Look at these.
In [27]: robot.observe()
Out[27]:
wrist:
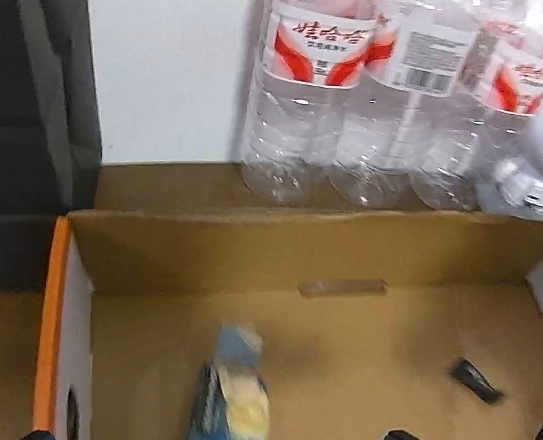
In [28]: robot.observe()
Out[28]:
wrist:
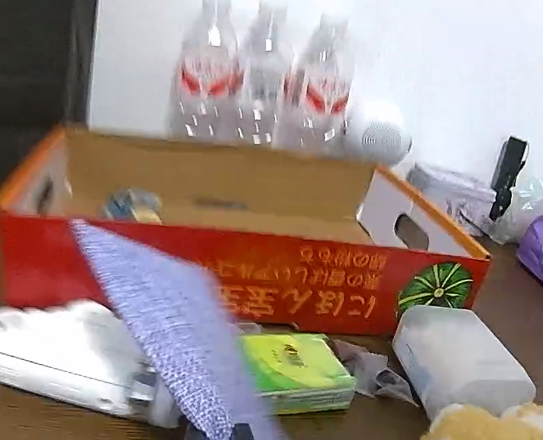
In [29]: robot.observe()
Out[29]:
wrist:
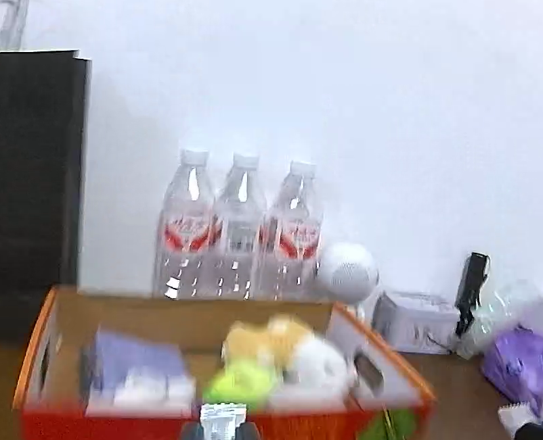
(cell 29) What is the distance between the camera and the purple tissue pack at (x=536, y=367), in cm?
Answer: 53.4
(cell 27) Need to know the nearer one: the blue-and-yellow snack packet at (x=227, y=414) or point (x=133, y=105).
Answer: blue-and-yellow snack packet at (x=227, y=414)
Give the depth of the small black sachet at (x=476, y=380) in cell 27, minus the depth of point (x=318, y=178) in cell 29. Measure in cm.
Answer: -39.4
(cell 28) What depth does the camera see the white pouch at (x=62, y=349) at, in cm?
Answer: 23.0
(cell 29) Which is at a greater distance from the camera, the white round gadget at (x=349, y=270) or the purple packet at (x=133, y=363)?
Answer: white round gadget
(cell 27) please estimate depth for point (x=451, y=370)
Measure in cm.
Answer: 29.2
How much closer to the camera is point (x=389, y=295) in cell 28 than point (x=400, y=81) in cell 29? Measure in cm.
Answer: 33.9
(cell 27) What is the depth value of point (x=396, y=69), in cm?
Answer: 28.8
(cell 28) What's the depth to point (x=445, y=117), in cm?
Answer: 66.4
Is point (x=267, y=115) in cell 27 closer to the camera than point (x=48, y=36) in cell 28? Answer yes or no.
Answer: Yes
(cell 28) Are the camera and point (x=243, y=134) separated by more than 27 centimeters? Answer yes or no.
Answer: Yes
